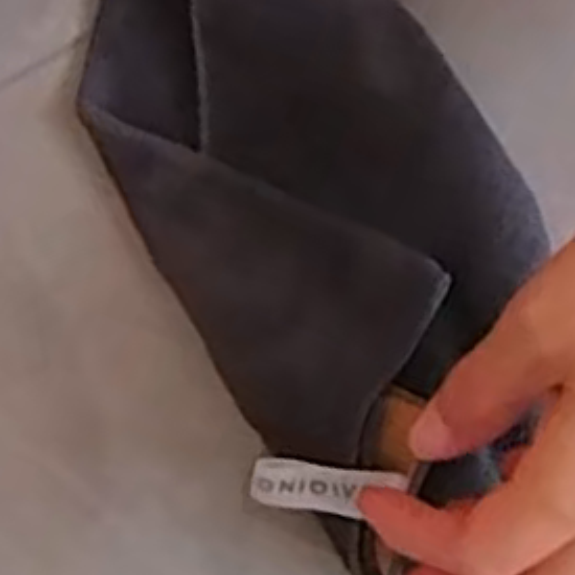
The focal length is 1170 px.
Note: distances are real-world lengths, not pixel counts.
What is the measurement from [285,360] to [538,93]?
0.140 meters

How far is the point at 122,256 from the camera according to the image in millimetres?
418

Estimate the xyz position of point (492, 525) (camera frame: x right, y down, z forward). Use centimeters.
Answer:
(4.8, 5.6, 28.3)

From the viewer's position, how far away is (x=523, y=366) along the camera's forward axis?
27.9 cm

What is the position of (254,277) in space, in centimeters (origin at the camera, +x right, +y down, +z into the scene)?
(-1.1, -0.4, 38.2)

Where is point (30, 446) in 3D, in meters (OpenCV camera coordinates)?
(-0.087, 0.053, 0.404)

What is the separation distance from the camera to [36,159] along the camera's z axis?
42.7 cm

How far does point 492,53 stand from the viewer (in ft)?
1.401

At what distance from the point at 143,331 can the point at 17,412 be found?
0.166 ft

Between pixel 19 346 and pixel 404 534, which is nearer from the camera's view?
pixel 404 534

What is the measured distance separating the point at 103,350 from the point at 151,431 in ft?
0.111

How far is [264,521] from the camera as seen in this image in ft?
1.291

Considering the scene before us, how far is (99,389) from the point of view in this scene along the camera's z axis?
0.407 m

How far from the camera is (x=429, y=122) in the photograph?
1.261 ft

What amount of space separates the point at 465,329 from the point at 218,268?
8.2cm

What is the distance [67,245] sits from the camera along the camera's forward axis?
42.1cm

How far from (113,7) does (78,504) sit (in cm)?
17.6

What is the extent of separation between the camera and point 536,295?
276mm
